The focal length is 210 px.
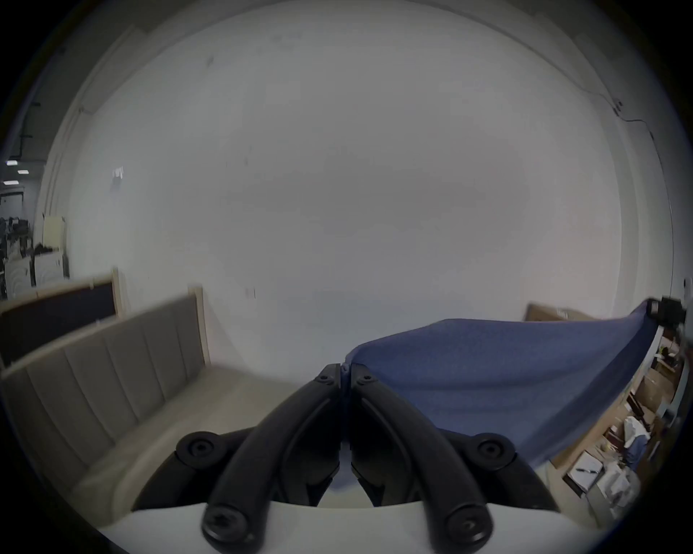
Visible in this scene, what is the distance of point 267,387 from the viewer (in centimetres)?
74.2

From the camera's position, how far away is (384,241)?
0.71 metres

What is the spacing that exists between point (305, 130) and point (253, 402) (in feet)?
3.52

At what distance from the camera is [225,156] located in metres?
0.69

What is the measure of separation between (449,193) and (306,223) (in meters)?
0.55

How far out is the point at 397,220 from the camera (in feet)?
2.30

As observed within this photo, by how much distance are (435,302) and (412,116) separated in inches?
29.83

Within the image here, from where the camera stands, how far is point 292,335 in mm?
784

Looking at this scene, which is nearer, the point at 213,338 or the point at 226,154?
the point at 226,154

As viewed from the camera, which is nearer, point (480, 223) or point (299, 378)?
point (480, 223)

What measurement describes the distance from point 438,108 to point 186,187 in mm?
1187

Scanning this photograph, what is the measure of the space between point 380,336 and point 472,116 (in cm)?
105.5

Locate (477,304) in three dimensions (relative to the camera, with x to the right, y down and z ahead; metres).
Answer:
(0.536, 0.109, 0.731)

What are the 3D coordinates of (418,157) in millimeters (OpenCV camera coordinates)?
(271, -456, 660)

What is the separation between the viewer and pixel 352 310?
0.76 m

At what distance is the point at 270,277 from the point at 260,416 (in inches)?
20.54

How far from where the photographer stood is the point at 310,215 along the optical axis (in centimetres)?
71.2

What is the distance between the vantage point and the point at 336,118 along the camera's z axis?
651mm

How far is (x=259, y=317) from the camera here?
779 millimetres

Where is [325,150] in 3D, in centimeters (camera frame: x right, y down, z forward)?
(-8.2, -48.0, 67.4)

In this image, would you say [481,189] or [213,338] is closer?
[481,189]
